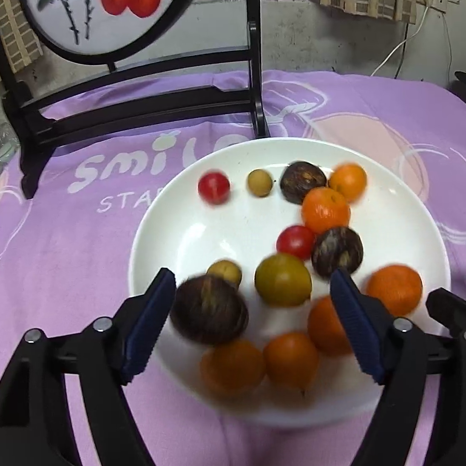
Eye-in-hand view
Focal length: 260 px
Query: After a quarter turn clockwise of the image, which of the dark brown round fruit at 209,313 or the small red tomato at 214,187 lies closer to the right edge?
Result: The small red tomato
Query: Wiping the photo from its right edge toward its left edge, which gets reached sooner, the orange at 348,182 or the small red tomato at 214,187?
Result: The orange
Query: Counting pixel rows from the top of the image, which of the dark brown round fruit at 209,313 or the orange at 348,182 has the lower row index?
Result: The orange
